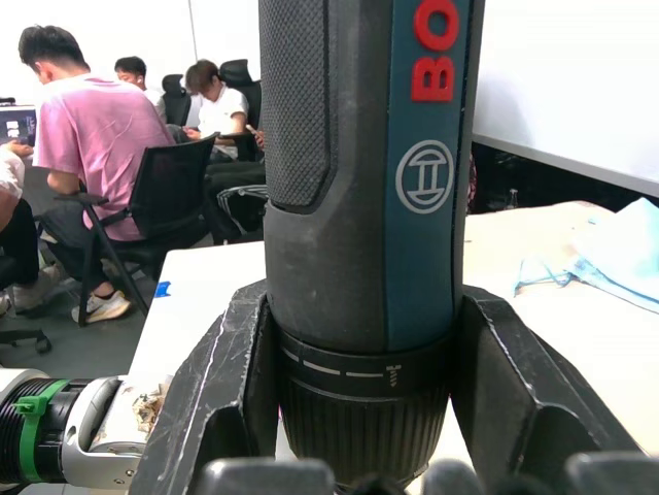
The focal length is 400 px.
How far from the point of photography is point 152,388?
23.4 cm

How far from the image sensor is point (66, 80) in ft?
4.29

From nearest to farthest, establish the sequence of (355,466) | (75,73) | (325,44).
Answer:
1. (325,44)
2. (355,466)
3. (75,73)

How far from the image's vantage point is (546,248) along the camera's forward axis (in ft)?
2.00

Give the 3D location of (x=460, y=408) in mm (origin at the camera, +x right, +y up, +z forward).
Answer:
(26, -33, 80)

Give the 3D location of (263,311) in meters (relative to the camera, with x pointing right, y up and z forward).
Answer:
(-0.012, -0.012, 0.075)

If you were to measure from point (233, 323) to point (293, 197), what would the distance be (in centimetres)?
2.4

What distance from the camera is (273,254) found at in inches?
2.80

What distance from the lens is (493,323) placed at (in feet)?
0.23

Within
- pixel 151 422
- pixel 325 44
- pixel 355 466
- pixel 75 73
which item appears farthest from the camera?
pixel 75 73

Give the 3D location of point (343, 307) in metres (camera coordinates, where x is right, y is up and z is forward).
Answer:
(0.002, -0.010, 0.065)

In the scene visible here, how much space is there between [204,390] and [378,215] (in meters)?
0.04

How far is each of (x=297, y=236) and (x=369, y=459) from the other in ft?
0.15

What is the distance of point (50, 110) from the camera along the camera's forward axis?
125.1 centimetres

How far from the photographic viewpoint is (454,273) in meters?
0.07

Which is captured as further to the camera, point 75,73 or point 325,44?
point 75,73

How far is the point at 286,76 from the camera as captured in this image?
0.06 metres

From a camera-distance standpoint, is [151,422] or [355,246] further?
[151,422]

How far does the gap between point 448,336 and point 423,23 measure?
5.3 centimetres

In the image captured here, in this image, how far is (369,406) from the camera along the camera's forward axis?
0.07m

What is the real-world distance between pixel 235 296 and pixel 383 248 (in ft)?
0.10

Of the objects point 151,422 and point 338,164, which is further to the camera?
point 151,422

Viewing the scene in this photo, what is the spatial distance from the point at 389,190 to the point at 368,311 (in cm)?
2.0
